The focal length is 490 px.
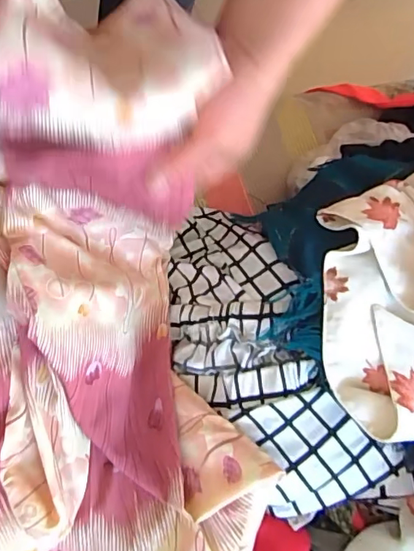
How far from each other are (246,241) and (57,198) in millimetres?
179

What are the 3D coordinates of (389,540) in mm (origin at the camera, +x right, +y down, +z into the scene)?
(123, 189, 418)

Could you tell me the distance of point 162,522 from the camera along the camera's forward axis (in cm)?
40.0

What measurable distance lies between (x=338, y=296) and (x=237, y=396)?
111 millimetres

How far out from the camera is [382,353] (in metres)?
0.403

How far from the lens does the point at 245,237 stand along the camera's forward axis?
477mm

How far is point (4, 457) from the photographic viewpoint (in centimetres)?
34.9

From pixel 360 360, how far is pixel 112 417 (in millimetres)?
195

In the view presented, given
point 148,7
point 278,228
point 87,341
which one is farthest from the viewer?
point 278,228

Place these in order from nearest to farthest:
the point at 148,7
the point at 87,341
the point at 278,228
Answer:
1. the point at 148,7
2. the point at 87,341
3. the point at 278,228

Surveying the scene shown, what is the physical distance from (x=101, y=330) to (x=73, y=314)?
1.20 inches

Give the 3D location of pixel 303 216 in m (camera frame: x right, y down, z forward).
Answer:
(0.077, -0.054, 0.448)

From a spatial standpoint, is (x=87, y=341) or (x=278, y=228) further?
(x=278, y=228)

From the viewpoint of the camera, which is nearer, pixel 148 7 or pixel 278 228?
pixel 148 7

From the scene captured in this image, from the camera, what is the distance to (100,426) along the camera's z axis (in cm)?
40.2

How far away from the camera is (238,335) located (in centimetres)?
42.8

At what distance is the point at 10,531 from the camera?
34.7 cm

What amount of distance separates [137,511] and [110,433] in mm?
60

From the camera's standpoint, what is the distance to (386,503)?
43.9cm

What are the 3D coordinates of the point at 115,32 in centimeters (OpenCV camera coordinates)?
(-6.5, -17.2, 32.5)

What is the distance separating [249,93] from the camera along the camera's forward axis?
30.8 cm

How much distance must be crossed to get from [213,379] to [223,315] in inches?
2.12
